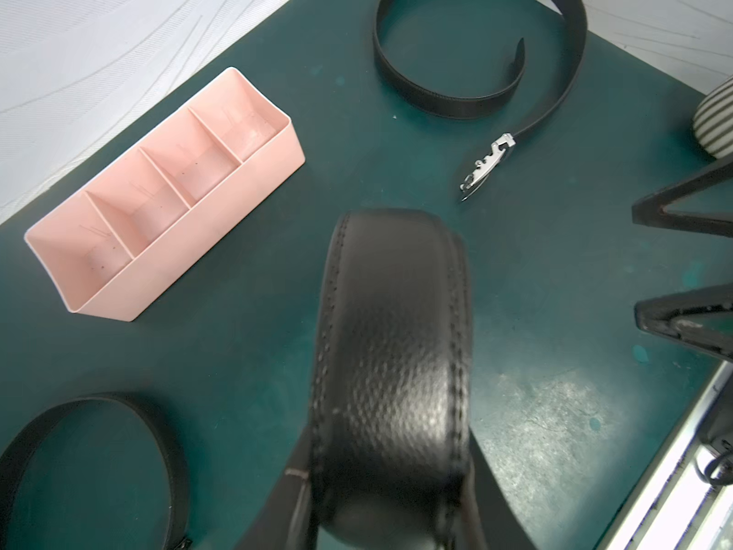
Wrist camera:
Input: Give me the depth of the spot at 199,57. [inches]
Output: 18.1 inches
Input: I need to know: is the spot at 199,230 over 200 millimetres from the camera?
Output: Yep
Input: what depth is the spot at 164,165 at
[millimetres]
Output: 389 millimetres
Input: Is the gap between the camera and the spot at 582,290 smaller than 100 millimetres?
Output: Nope
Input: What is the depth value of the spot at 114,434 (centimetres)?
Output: 33.8 centimetres
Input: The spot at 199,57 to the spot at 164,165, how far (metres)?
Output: 0.189 metres
